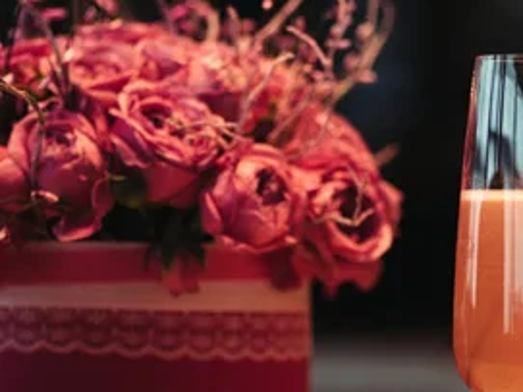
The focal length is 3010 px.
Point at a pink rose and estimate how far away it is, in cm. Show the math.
Position in the image: (346, 221)
Edges: (334, 290), (346, 153)
Size in the image = √((346 − 334)² + (290 − 153)²) = 138 px
True size ≈ 5.3 cm
Distance from the camera = focal length × true size ÷ size in the image = 3010 × 5.3 ÷ 138 = 115.6 cm
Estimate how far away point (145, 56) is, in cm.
115.6
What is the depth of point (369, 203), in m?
1.180
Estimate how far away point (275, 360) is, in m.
1.174
